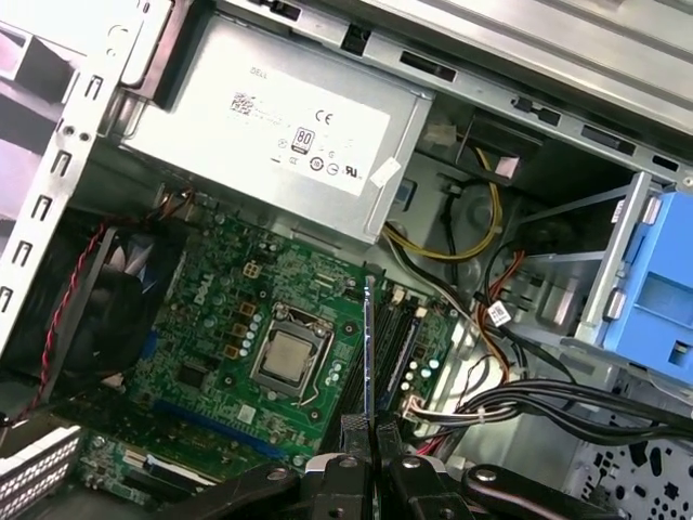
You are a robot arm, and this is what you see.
Question: Which is farther from the spot the photo was taken from, the socket at pixel (290, 358) or point (273, 99)?
Answer: socket at pixel (290, 358)

Question: Which is farther from the spot the photo was taken from, point (270, 193) or point (24, 451)?
Answer: point (24, 451)

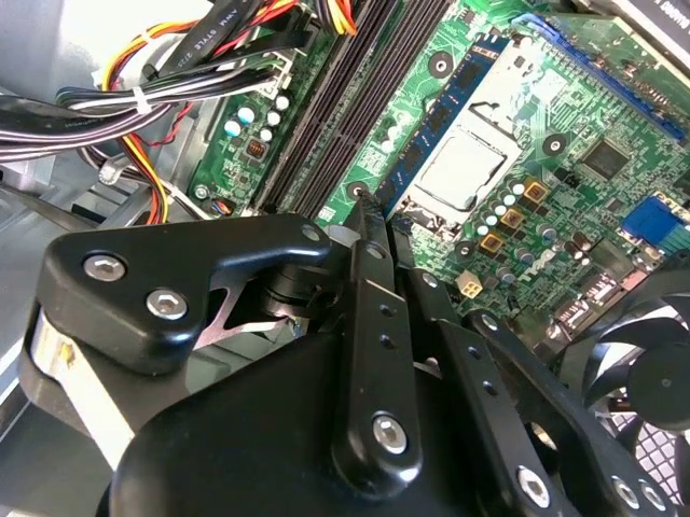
Question: Which is farther from the spot the photo was taken from, point (358, 151) or point (202, 71)?
Answer: point (358, 151)

Question: Which is farther from the spot the photo was taken from, point (132, 305) or the processor socket at pixel (463, 168)?
Answer: processor socket at pixel (463, 168)

